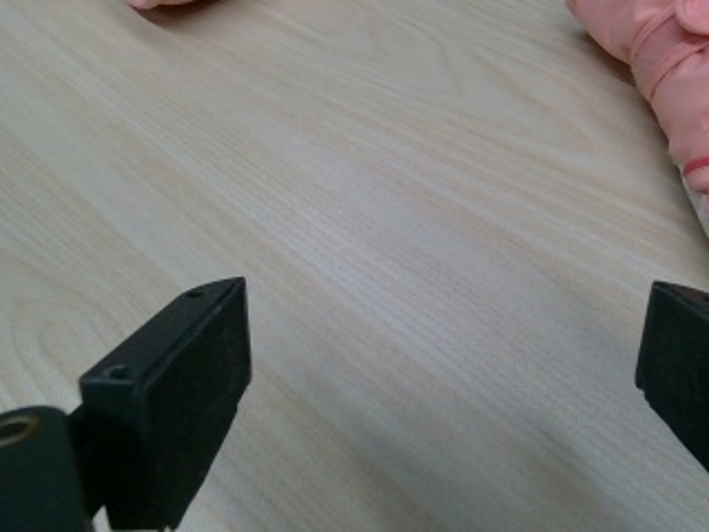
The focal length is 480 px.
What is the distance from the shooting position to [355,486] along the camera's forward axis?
0.390 feet

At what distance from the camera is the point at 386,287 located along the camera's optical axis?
0.15 metres

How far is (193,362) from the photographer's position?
7.5 centimetres

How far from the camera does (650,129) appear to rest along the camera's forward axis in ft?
0.56

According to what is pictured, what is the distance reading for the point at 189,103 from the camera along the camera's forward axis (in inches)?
8.05

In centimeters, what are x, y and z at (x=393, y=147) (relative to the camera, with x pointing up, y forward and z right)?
(4.4, 17.9, 1.5)

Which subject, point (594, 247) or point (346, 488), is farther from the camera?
point (594, 247)

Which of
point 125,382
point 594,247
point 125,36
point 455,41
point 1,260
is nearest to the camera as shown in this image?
point 125,382

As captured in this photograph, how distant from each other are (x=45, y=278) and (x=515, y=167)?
0.532 feet

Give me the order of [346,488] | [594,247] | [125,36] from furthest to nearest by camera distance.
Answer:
[125,36] → [594,247] → [346,488]

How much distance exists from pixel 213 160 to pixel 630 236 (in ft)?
0.49

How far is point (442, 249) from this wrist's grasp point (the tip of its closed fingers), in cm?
4.4

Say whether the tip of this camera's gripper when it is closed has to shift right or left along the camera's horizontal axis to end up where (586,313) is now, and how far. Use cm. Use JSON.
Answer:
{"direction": "right", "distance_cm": 4.9}

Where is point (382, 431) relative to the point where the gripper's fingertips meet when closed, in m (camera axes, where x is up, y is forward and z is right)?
(-0.036, 0.014, -0.011)

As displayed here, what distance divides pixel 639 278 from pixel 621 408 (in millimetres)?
42

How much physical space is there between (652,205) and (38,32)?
284mm

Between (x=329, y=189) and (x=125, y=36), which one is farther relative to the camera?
(x=125, y=36)

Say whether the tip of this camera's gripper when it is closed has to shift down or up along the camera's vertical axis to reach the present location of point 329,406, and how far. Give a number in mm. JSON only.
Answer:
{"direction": "down", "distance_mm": 31}

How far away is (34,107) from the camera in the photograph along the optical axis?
0.21m

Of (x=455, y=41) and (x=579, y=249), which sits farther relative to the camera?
(x=455, y=41)

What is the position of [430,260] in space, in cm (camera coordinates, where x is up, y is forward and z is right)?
(0.2, 15.1, 2.4)

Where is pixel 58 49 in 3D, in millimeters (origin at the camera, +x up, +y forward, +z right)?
(101, 236, -137)

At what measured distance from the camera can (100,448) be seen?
6.5cm

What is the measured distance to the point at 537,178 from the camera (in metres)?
0.16

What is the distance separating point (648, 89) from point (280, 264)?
0.14 metres

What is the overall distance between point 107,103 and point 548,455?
0.21 meters

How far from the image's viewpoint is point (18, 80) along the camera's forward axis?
8.89 inches
